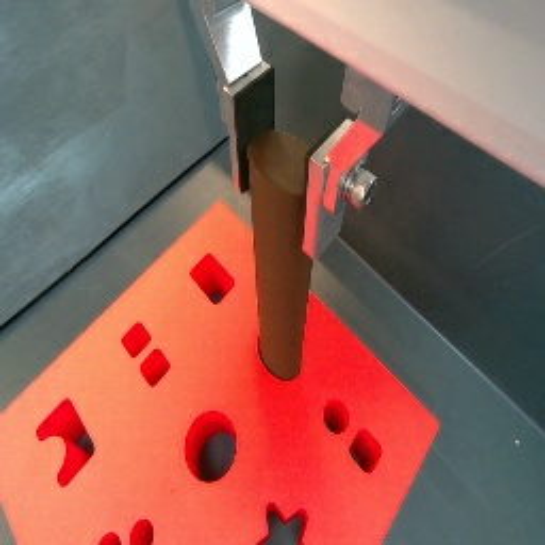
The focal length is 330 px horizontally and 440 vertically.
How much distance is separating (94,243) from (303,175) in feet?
0.945

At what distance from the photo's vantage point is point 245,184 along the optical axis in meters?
0.155

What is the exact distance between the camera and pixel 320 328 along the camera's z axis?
10.14 inches

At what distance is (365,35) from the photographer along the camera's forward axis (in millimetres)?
71

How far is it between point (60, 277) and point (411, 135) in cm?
34.5

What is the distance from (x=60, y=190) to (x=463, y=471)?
1.344ft

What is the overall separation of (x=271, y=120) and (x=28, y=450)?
0.752ft

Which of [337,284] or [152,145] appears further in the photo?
[152,145]

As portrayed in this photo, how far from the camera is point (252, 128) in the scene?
141 mm

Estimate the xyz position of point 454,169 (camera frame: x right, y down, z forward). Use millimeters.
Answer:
(145, -60, 254)

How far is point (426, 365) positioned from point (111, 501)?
26.1 cm

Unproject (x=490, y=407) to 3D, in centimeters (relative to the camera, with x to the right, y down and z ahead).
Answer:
(19.0, 8.6, 27.9)

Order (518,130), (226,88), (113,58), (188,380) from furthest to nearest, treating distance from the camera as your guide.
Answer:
(113,58), (188,380), (226,88), (518,130)

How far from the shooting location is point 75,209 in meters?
0.337

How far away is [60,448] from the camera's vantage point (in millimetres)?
223

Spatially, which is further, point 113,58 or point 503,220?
point 113,58

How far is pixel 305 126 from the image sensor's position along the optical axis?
1.181 feet

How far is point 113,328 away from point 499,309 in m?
0.307

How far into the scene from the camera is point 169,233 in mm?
359

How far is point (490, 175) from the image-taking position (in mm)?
239

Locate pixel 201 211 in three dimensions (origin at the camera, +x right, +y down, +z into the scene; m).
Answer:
(-0.073, -0.051, 0.370)

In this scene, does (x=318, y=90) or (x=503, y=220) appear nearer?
(x=503, y=220)

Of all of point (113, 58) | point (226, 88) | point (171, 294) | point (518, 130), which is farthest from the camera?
point (113, 58)
